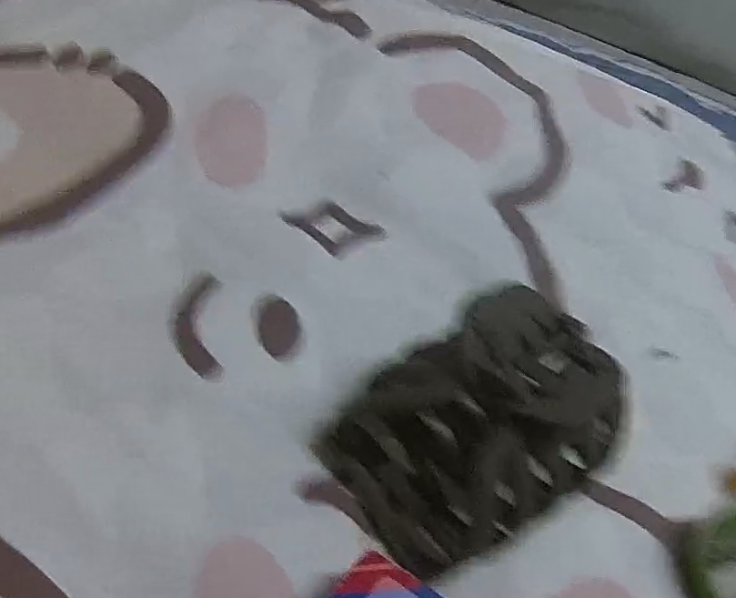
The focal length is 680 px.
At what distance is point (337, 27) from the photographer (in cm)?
29.5

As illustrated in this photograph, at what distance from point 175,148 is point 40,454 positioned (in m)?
0.121

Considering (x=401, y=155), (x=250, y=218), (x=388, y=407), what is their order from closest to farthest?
1. (x=388, y=407)
2. (x=250, y=218)
3. (x=401, y=155)

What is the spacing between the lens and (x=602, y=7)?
1.637 ft

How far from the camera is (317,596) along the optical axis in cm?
15.2

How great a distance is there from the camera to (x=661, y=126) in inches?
14.13

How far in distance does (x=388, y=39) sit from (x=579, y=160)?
0.345ft

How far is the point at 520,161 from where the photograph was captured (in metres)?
0.291

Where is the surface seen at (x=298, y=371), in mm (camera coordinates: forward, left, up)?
(192, 20, -20)

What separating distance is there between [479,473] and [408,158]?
151 mm

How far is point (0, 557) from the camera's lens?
0.130 meters

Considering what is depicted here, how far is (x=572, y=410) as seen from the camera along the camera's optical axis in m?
0.161

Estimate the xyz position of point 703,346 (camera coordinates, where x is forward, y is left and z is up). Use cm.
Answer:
(26.8, -14.3, -1.5)

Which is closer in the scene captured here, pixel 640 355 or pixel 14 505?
pixel 14 505

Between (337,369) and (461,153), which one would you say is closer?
(337,369)

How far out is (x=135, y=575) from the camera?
14.0 cm

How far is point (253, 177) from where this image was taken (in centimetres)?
23.8

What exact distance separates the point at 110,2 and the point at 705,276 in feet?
0.994

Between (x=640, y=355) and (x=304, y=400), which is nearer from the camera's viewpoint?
(x=304, y=400)

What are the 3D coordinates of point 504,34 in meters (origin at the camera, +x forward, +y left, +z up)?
(0.333, -0.064, 0.142)

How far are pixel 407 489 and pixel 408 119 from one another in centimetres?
16.9

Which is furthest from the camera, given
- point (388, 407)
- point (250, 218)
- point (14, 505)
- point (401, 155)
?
point (401, 155)

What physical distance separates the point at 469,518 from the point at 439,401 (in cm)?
2.9
